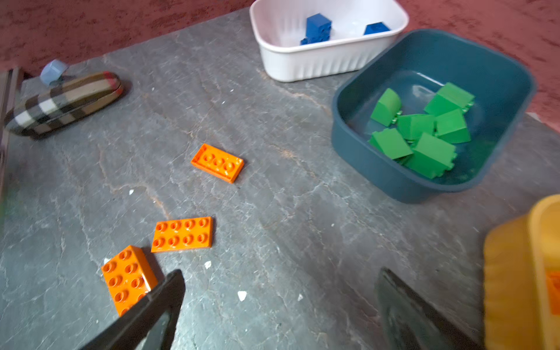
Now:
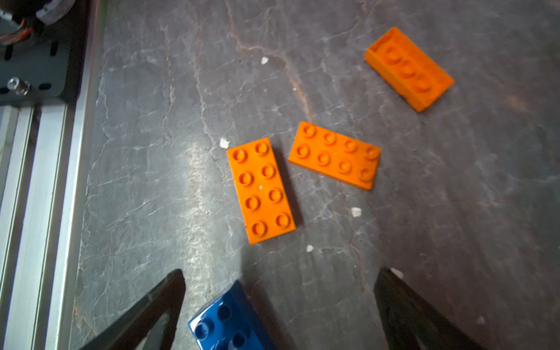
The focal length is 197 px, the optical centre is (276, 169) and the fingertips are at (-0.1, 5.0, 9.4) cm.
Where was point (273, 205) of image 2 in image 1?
[136, 289]
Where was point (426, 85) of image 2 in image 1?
[229, 167]
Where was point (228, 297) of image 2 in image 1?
out of view
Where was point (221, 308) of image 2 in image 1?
out of view
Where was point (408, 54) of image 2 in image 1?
[217, 153]
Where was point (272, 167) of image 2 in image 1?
[133, 264]
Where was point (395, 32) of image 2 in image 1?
[206, 145]
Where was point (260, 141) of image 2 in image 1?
[124, 250]
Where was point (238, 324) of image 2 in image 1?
out of view
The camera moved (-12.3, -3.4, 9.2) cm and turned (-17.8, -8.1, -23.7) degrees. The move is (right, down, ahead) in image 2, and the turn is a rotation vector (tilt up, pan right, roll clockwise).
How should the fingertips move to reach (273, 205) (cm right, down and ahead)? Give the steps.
In image 1: (136, 289)
Lens distortion: small
Corrected for the turn = (136, 289) rotated by (17.8, 8.1, 23.7) degrees = (165, 164)
Parallax in x = 165 - 273 = -108 px
Pixels from centre = 165 - 276 = -111 px
Depth = (focal length × move right - pixels from centre × move ahead) / parallax = (197 × (-12.3) - (-111) × 9.2) / (-108) = (-2423.1 - (-1021.2)) / (-108) = -1401.9 / (-108) = 13.0 cm
Right of the camera ≈ -0.2 cm
Down from the camera ≈ 2.2 cm
From the fingertips = (right, down, depth) - fingertips = (-0.2, 2.2, 13.0) - (-0.1, 5.0, 9.4) = (-0.1, -2.8, 3.6) cm
Between the fingers? no
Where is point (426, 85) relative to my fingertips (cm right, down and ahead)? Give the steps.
In image 1: (229, 167)
Lens distortion: small
Corrected for the turn = (229, 167) rotated by (17.8, 8.1, 23.7) degrees = (273, 92)
Parallax in x = 273 - 426 = -153 px
Pixels from centre = 273 - 276 = -3 px
Depth = (focal length × move right - pixels from centre × move ahead) / parallax = (197 × (-12.3) - (-3) × 9.2) / (-153) = (-2423.1 - (-27.6)) / (-153) = -2395.5 / (-153) = 15.7 cm
Right of the camera ≈ 12.0 cm
Down from the camera ≈ -6.3 cm
From the fingertips = (right, down, depth) - fingertips = (12.0, -6.3, 15.7) - (-0.1, 5.0, 9.4) = (12.1, -11.3, 6.3) cm
Between the fingers? no
